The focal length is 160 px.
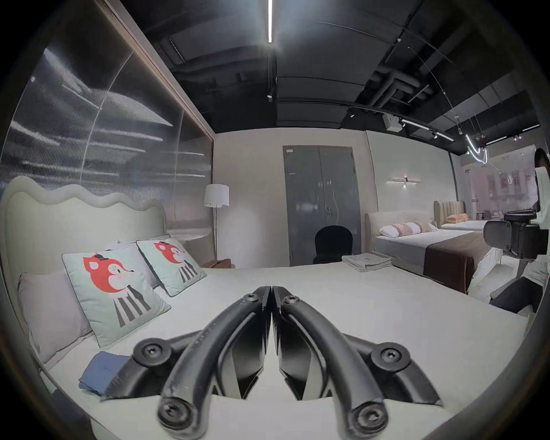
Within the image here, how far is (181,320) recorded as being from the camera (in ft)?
1.717

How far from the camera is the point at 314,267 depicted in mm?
1223

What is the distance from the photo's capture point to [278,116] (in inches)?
103.59

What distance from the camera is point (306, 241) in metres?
2.923

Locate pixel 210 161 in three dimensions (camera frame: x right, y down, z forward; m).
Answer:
(-1.256, -1.117, 2.854)

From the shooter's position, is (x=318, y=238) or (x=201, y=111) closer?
(x=318, y=238)

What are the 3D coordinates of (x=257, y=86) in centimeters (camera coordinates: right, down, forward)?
(-37.3, -276.4, 263.6)

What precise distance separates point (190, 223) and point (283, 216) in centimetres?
157.2

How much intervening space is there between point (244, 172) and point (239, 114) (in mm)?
1378

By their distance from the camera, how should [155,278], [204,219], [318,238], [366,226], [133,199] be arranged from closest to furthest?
1. [155,278]
2. [133,199]
3. [318,238]
4. [204,219]
5. [366,226]

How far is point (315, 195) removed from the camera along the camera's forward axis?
2930mm

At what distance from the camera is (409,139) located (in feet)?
9.514

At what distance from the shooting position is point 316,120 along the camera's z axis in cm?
274.9

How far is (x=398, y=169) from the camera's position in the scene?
2.897m

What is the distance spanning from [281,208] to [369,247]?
6.084ft

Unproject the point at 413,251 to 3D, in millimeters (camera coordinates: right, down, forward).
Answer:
(1795, 413, 1592)

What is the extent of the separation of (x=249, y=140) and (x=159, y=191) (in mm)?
2108

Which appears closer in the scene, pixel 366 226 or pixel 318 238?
pixel 318 238

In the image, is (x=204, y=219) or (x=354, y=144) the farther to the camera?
(x=354, y=144)

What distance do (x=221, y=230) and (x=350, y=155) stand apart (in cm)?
292.7

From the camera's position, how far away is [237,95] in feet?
9.408

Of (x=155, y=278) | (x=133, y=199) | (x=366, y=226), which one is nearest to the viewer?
(x=155, y=278)

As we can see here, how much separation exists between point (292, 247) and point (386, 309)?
7.952 ft
